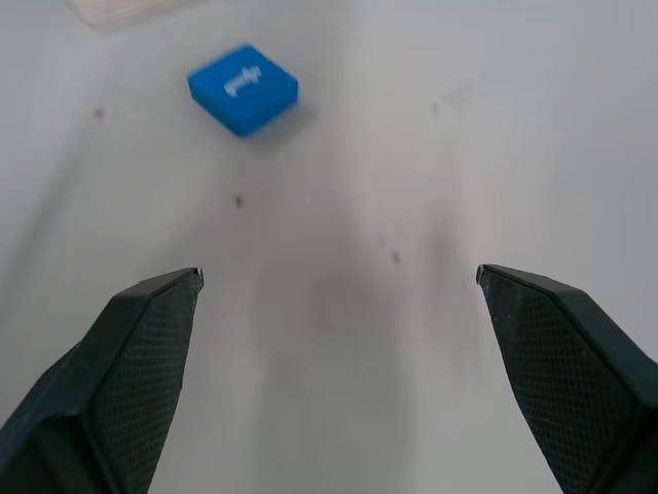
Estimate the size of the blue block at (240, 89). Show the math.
Actual size ~ 3.5 cm
Edge pixels: (210, 111), (276, 66)
Size in pixels = sqrt((276 - 210)**2 + (111 - 66)**2) = 80 px
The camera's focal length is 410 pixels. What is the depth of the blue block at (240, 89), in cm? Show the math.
Depth = focal length * actual size / size in pixels = 410 * 3.5 / 80 = 17.9 cm
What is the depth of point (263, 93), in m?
0.17
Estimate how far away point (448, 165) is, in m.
0.17
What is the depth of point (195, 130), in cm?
17.0
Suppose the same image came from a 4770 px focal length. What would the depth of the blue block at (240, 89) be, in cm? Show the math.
Depth = focal length * actual size / size in pixels = 4770 * 3.5 / 80 = 208.7 cm
